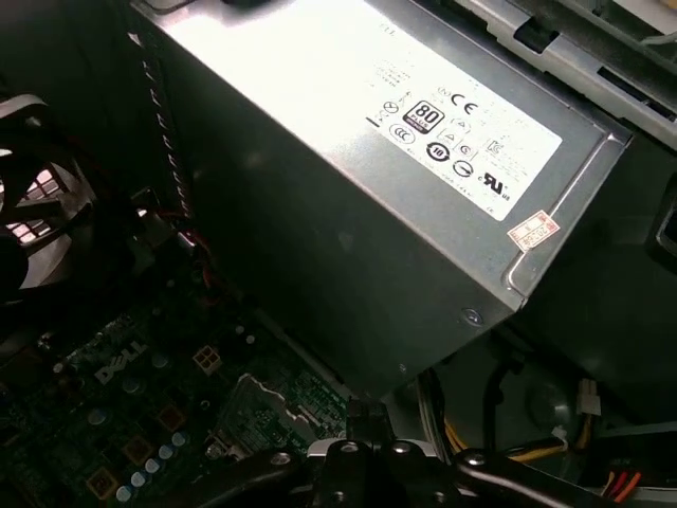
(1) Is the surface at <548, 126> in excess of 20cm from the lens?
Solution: no
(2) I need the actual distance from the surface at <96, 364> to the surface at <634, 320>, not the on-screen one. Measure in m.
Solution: My estimate is 0.261m.
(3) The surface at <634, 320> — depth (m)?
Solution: Looks like 0.194m.
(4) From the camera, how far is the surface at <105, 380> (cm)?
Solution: It's roughly 20.4cm from the lens.
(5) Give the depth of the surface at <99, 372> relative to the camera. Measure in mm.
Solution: That's 206mm.
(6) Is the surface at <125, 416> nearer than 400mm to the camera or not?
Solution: yes
